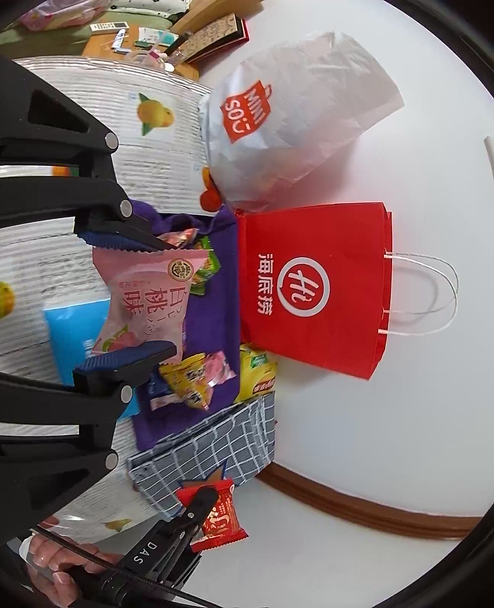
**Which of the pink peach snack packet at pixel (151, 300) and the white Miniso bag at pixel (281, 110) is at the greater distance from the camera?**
That's the white Miniso bag.

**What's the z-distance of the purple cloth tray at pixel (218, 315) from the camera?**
The depth is 410 millimeters.

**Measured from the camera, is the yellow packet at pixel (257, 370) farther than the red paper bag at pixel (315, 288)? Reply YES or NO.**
YES

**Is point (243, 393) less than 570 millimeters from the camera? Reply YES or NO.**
YES

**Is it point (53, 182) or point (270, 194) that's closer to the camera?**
The nearer one is point (53, 182).

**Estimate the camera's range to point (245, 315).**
Looks like 400 millimeters.

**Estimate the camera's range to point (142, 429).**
The camera is 294 millimeters from point (142, 429).

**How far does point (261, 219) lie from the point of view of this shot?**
I'd say 348 millimeters.

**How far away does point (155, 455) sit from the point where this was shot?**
Somewhere near 322 millimeters.

